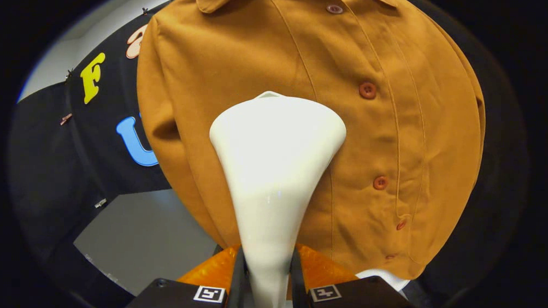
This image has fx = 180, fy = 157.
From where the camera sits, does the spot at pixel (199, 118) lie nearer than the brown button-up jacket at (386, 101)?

No

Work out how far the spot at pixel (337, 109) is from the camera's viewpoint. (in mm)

Estimated at 142 mm.

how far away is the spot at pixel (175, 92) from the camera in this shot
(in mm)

Around 149 mm.

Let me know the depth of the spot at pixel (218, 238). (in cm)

It's 19.6 cm away.

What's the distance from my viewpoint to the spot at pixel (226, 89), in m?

It's 0.146 m away.

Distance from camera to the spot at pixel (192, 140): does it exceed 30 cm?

No

